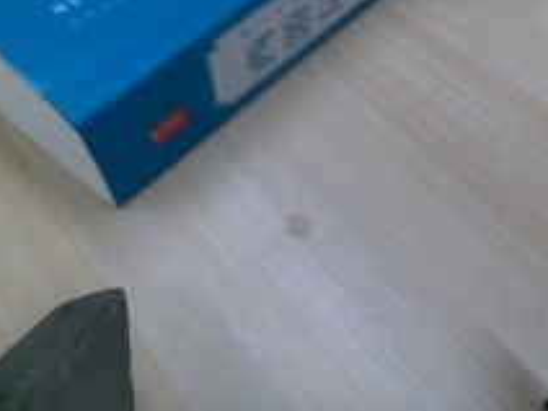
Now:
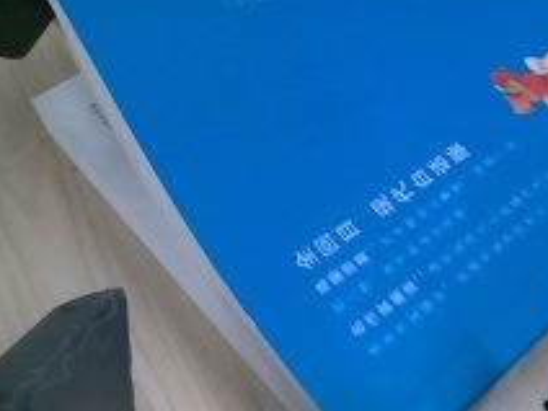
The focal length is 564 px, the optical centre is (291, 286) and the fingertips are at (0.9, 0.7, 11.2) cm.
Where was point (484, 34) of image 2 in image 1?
out of view
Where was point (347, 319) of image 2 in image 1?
[48, 0]
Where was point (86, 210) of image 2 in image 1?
out of view
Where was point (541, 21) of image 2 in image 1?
out of view
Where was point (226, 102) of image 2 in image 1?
out of view
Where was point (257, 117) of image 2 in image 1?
out of view
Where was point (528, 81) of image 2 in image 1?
out of view
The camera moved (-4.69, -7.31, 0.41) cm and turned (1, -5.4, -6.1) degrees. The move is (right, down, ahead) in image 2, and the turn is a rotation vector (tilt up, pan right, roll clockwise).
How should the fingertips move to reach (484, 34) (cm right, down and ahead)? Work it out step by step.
Same point in image 1: out of view, so can't triangulate
Estimated depth ≈ 16.2 cm
Right of the camera = (x − centre x) × depth ÷ focal length = (484 − 291) × 16.2 ÷ 564 = 5.5 cm
Down from the camera = (y − centre y) × depth ÷ focal length = (34 − 286) × 16.2 ÷ 564 = -7.2 cm
Offset = (right, down, depth) − fingertips = (5.5, -7.2, 16.2) − (0.9, 0.7, 11.2) = (4.6, -7.9, 5.0) cm
Between the fingers? no
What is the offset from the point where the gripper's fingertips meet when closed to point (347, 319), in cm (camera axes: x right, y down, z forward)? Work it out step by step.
Same point in image 1: (48, 0)
Lens distortion: small
Corrected for the turn = (48, 0) rotated by (-1, 5.4, 6.1) degrees = (140, 1)
Shift in y = 1 − 319 = -318 px
Pixels from centre = 1 − 286 = -285 px
Depth = (focal length × move down − pixels from centre × move ahead) ÷ shift = (564 × (-7.31) − (-285) × 0.41) ÷ (-318) = (-4122.84 − (-116.85)) ÷ (-318) = -4005.99 ÷ (-318) = 12.6 cm
Right of the camera = (x − centre x) × depth ÷ focal length = (347 − 291) × 12.6 ÷ 564 = 1.3 cm
Down from the camera = (y − centre y) × depth ÷ focal length = (319 − 286) × 12.6 ÷ 564 = 0.7 cm
Offset = (right, down, depth) − fingertips = (1.3, 0.7, 12.6) − (0.9, 0.7, 11.2) = (0.4, 0.0, 1.4) cm
Between the fingers? maybe
